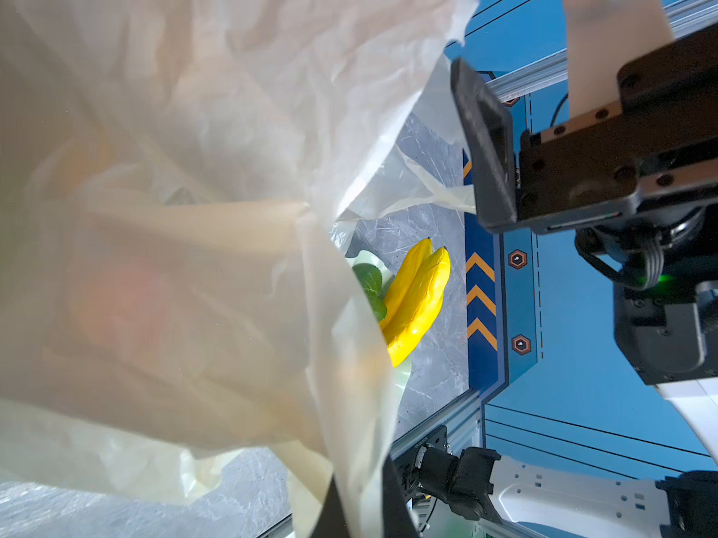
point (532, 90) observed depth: 719 mm
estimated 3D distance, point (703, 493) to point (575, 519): 123 mm
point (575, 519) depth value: 349 mm
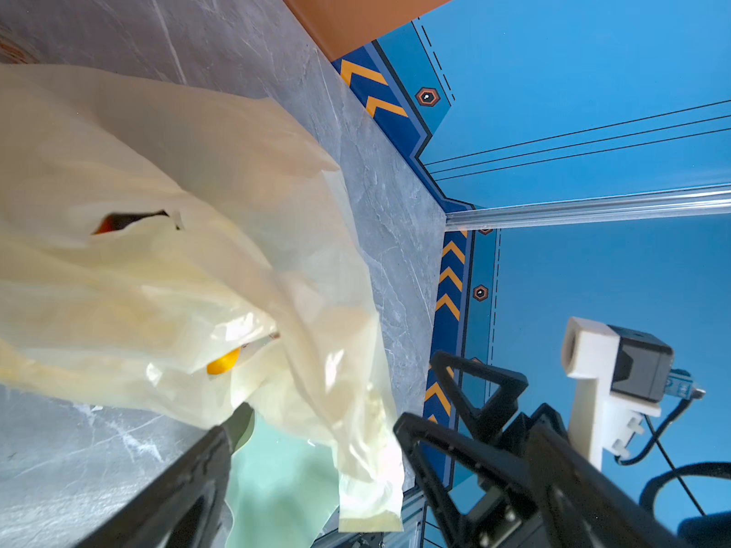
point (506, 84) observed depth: 512 mm
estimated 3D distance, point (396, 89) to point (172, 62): 374 mm
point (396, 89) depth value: 571 mm
